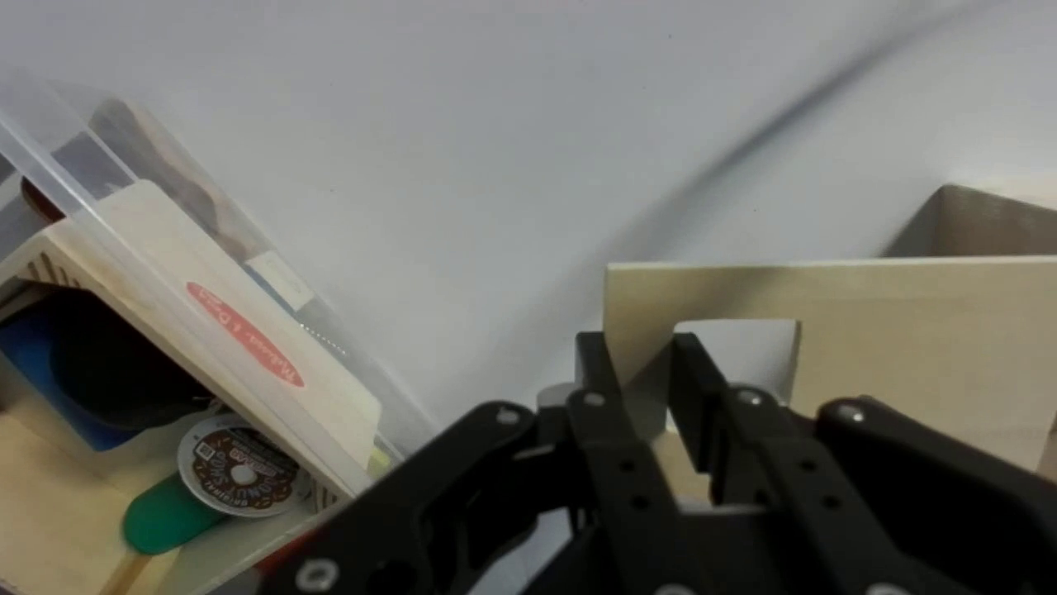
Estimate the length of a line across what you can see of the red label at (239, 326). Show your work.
Physical size ≈ 5.3 cm
Opposite edges: (193, 282), (301, 387)
Size in pixels = sqrt((301 - 193)^2 + (387 - 282)^2) = 151 px
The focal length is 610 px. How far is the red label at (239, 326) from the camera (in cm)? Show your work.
Distance = focal length * physical size / size in pixels = 610 * 5.3 / 151 = 21.4 cm
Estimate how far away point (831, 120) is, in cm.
26.9
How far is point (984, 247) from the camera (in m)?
0.26
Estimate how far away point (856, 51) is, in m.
0.26
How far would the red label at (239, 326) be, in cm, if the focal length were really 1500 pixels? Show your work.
Distance = focal length * physical size / size in pixels = 1500 * 5.3 / 151 = 52.6 cm
